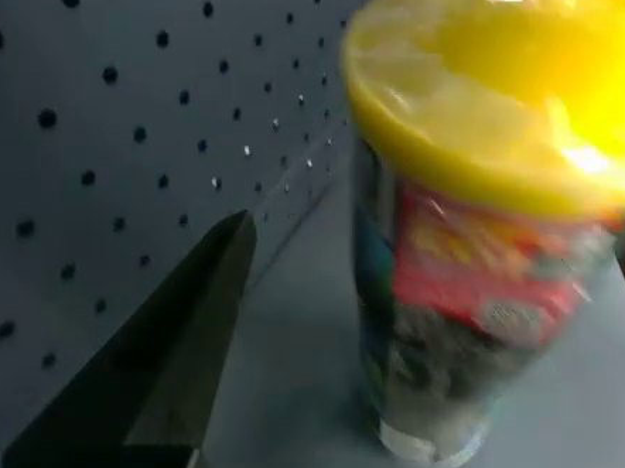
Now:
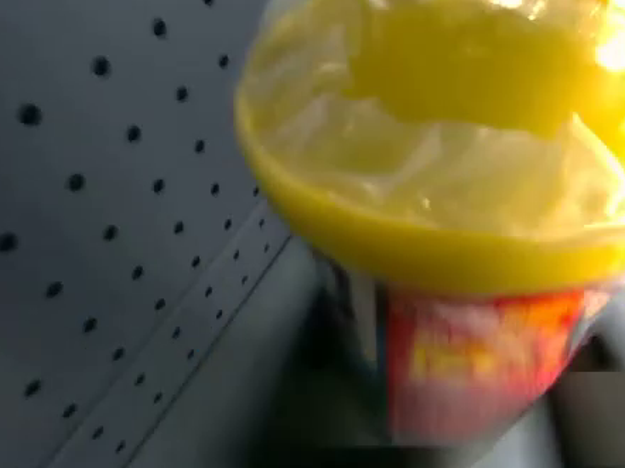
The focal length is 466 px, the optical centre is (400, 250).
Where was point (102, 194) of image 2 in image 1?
[162, 150]
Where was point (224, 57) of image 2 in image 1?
[261, 39]
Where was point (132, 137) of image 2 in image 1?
[186, 104]
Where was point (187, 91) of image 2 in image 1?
[231, 67]
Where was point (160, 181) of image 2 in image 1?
[207, 144]
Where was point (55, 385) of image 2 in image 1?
[121, 310]
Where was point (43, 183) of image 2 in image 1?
[119, 135]
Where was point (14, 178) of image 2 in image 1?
[100, 129]
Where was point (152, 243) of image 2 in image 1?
[198, 198]
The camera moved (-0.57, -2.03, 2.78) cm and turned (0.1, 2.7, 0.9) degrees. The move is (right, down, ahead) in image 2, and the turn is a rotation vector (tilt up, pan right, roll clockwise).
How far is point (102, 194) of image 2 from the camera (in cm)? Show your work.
In image 1: (162, 150)
Lens distortion: small
With the camera's turn undone = (162, 150) rotated by (-0.1, -2.7, -0.9) degrees = (132, 152)
Shift in y = 152 - 194 = -42 px
Pixels from centre = 152 - 250 = -98 px
Depth = (focal length * move down - pixels from centre * move ahead) / shift = (466 * (-2.03) - (-98) * 2.78) / (-42) = (-945.98 - (-272.44)) / (-42) = -673.54 / (-42) = 16.0 cm
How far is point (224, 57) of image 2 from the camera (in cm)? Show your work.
In image 1: (261, 39)
Lens distortion: small
With the camera's turn undone = (261, 39) rotated by (-0.1, -2.7, -0.9) degrees = (233, 39)
Shift in y = 39 - 57 = -18 px
Pixels from centre = 39 - 250 = -211 px
Depth = (focal length * move down - pixels from centre * move ahead) / shift = (466 * (-2.03) - (-211) * 2.78) / (-18) = (-945.98 - (-586.58)) / (-18) = -359.4 / (-18) = 20.0 cm
